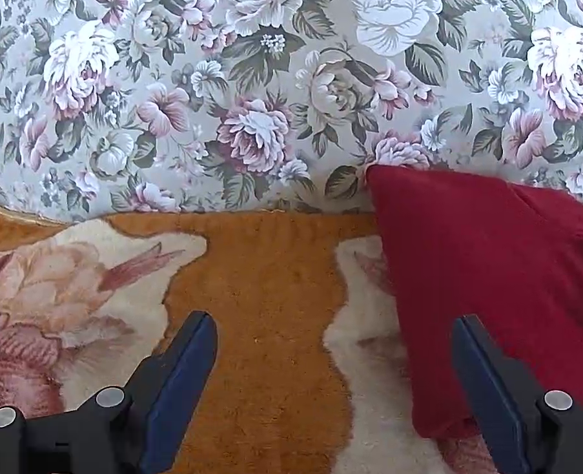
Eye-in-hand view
- Estimate the real-world distance between the plush orange blanket near (x=266, y=318) and pixel (x=429, y=345).
- ~13.6 cm.
- Estimate the real-world distance between pixel (x=291, y=22) and pixel (x=483, y=4).
- ~22.2 cm.
- Estimate the real-world distance between pixel (x=349, y=63) and pixel (x=274, y=462).
- ~37.0 cm.
- Estimate the real-world distance between pixel (x=390, y=367) and pixel (x=397, y=59).
- ~30.9 cm.
- Range to pixel (x=291, y=22)?
- ~38.5 cm.
